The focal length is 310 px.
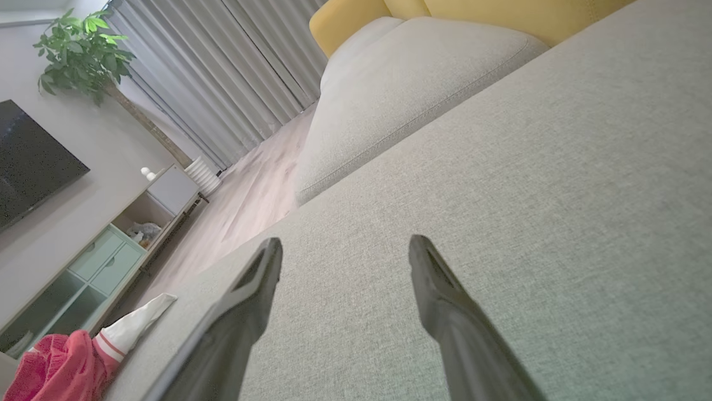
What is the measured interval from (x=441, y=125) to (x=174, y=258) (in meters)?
2.42

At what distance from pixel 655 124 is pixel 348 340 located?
243mm

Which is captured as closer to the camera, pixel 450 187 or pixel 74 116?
pixel 450 187

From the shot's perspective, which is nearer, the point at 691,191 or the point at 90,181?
the point at 691,191

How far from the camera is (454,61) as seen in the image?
617 mm

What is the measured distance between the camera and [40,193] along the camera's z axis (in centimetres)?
198.5

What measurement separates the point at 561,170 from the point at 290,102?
3682mm

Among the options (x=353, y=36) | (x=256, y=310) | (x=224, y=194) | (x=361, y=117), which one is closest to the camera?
(x=256, y=310)

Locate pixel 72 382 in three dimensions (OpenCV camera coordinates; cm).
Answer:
(-35.4, 22.7, 34.8)

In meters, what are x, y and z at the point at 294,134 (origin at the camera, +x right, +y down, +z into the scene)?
(-0.584, -0.619, 2.982)

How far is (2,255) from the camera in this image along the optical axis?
5.577 feet

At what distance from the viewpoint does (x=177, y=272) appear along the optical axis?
1.95 m

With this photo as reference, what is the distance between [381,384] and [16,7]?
4.22m

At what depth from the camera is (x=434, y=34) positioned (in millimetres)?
856

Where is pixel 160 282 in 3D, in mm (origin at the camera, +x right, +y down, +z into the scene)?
(-1323, 557, 2018)

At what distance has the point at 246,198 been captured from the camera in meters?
2.28

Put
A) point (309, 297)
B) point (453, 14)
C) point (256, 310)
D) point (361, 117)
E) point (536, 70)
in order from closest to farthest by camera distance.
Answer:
point (256, 310) → point (309, 297) → point (536, 70) → point (361, 117) → point (453, 14)

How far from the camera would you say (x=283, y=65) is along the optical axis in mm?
3438

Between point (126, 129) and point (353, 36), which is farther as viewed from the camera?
point (126, 129)

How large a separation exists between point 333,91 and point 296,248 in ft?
2.79

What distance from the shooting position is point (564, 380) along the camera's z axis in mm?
134

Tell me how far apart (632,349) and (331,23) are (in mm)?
2862

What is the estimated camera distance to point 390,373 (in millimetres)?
178
